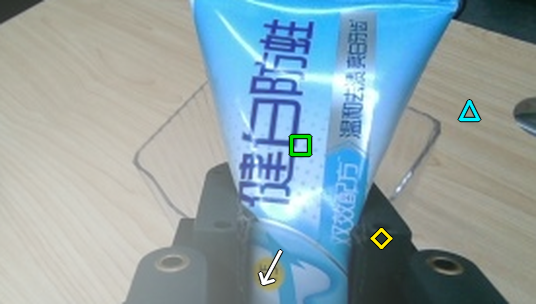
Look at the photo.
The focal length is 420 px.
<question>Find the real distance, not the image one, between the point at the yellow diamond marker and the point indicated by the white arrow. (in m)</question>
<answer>0.024 m</answer>
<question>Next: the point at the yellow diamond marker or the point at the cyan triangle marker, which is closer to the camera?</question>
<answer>The point at the yellow diamond marker, I think.</answer>
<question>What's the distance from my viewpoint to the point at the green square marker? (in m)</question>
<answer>Roughly 0.083 m from the viewpoint.</answer>
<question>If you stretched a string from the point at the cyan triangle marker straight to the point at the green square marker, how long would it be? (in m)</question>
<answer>I'd say 0.303 m.</answer>
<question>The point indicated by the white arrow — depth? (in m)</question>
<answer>0.081 m.</answer>
